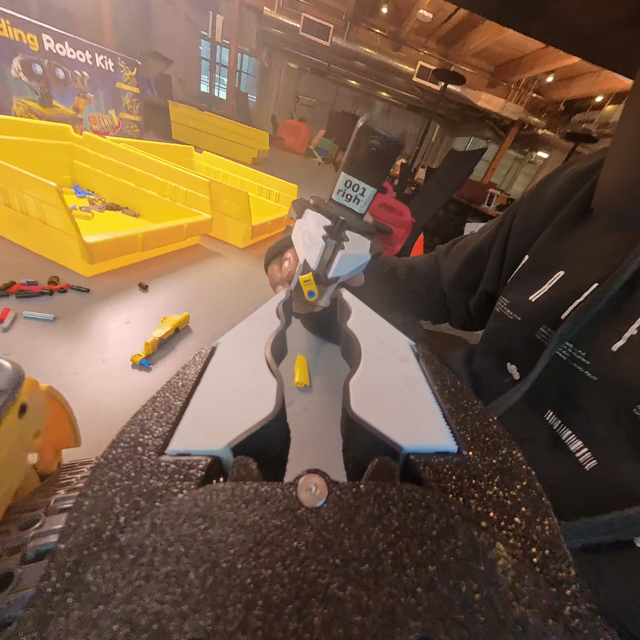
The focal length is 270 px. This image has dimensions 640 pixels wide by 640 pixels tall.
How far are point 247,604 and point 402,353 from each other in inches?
2.83

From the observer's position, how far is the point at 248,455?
66 mm

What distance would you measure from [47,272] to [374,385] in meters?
0.394

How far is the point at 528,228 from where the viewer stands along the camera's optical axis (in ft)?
0.986

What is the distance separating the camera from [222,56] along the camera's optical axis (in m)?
4.168

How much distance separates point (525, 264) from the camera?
0.287 m

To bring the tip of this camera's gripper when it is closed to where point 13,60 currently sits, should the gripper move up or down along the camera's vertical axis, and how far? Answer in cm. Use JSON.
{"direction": "up", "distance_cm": 36.2}

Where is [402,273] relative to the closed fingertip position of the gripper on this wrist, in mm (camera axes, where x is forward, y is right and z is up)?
(256, 126, 56)

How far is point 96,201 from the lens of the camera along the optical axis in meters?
0.458

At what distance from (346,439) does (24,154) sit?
63.7 cm

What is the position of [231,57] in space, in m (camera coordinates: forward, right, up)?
(4.254, -1.397, 4.164)

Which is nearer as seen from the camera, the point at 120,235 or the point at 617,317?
the point at 617,317

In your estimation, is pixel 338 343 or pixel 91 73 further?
pixel 91 73

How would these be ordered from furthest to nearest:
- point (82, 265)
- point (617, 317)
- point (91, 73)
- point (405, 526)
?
point (91, 73), point (82, 265), point (617, 317), point (405, 526)

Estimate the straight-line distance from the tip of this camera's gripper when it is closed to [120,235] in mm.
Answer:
286

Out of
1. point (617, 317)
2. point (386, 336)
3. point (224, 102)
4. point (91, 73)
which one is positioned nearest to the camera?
point (386, 336)

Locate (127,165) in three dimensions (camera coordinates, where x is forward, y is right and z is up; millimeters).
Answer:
(444, -318, 256)

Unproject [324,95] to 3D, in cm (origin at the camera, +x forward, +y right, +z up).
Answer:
(484.6, 8.7, 405.8)

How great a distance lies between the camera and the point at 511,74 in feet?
15.076

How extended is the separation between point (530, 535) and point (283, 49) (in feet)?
21.824

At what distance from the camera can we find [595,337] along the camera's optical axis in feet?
0.655

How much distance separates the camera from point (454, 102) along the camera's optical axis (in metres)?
4.986

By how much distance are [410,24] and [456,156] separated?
533.9 cm

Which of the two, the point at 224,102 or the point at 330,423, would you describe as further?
the point at 224,102

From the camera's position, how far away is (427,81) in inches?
186.29

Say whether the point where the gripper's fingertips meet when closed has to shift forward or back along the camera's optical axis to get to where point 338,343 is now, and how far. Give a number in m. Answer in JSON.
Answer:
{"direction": "forward", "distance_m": 0.185}

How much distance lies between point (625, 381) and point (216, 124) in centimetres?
109.9
